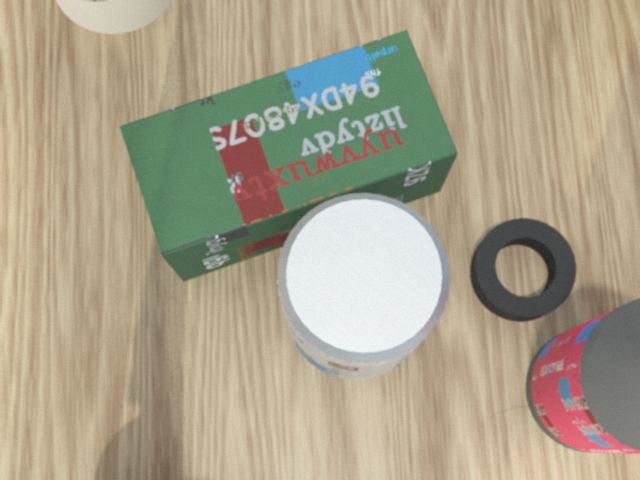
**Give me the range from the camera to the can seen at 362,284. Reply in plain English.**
About 15.1 inches from the camera.

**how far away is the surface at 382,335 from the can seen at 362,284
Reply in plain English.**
It's about 0.9 inches.

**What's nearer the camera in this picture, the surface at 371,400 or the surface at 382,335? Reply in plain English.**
The surface at 382,335 is closer to the camera.

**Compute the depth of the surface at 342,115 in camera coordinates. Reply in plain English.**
Approximately 17.4 inches.

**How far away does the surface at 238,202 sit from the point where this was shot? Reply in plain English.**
Looks like 17.0 inches.

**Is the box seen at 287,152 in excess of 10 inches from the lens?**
yes

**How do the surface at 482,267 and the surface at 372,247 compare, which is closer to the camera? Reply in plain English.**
I'd say the surface at 372,247.

